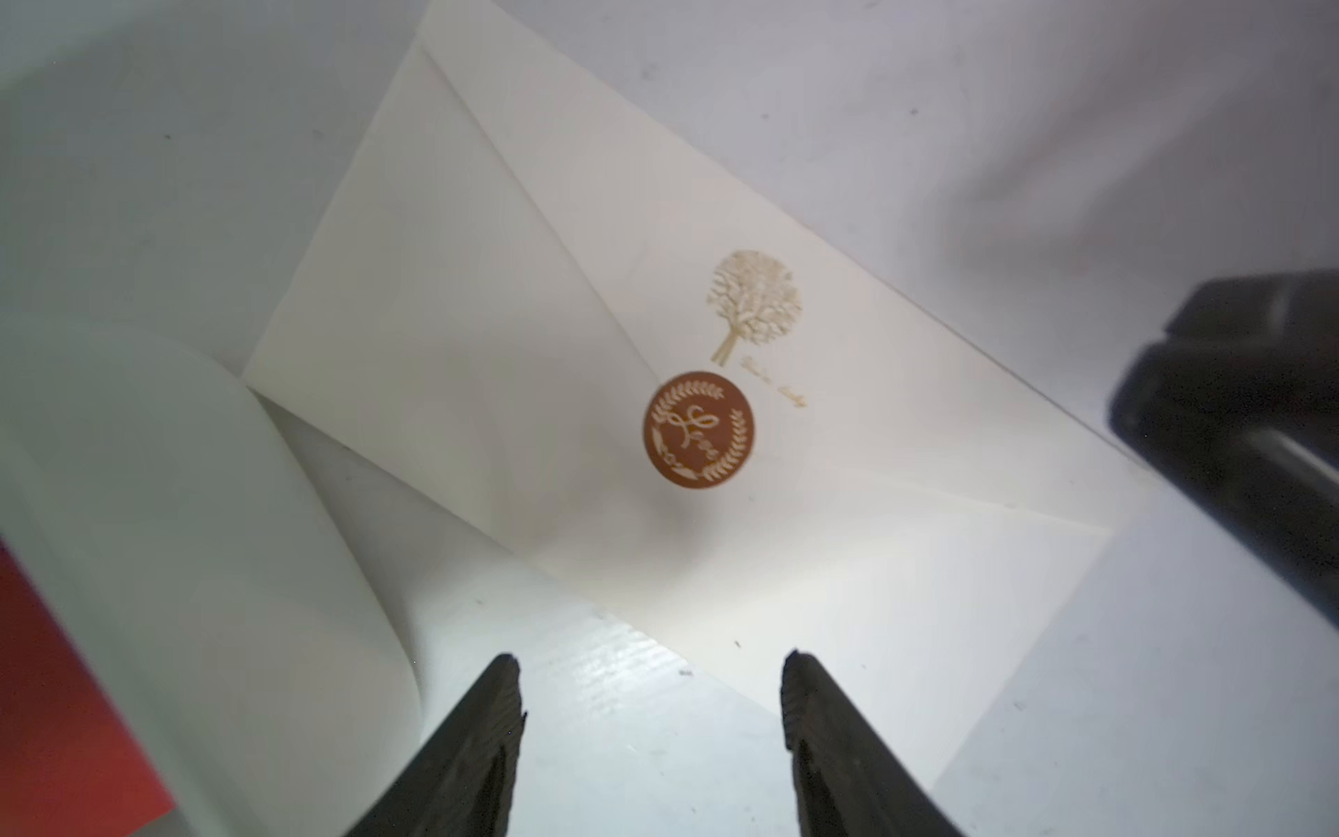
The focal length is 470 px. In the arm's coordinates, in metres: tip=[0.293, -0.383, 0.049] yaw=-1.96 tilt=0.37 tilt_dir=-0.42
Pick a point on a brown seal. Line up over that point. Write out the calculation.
Brown seal: pixel (699, 416)
Spot straight below the gripper: (661, 590)
Gap right in the picture ~ 0.011 m
Gap up in the picture ~ 0.045 m
Picture right, in the arm's axes = (cos(yaw), sin(yaw)) = (cos(-1.96), sin(-1.96)) = (-0.379, -0.925)
Picture up, in the arm's axes = (-sin(yaw), cos(yaw)) = (0.925, -0.379)
Move = gap right * picture right + gap up * picture up = 0.011 * (-0.379, -0.925) + 0.045 * (0.925, -0.379) = (0.037, -0.027) m
New position = tip + move = (0.293, -0.383) + (0.037, -0.027) = (0.330, -0.410) m
Distance to move = sqrt(0.037**2 + (-0.027)**2) = 0.046 m
Already lined up (within 0.02 m)? 0.046 >= 0.02, so no
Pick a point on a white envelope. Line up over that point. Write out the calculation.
White envelope: pixel (490, 315)
Spot straight below the gripper: (661, 590)
Gap right in the picture ~ -0.044 m
Gap up in the picture ~ 0.071 m
Picture right, in the arm's axes = (cos(yaw), sin(yaw)) = (cos(-1.96), sin(-1.96)) = (-0.379, -0.925)
Picture up, in the arm's axes = (-sin(yaw), cos(yaw)) = (0.925, -0.379)
Move = gap right * picture right + gap up * picture up = -0.044 * (-0.379, -0.925) + 0.071 * (0.925, -0.379) = (0.082, 0.014) m
New position = tip + move = (0.293, -0.383) + (0.082, 0.014) = (0.375, -0.369) m
Distance to move = sqrt(0.082**2 + 0.014**2) = 0.083 m
Already lined up (within 0.02 m)? 0.083 >= 0.02, so no
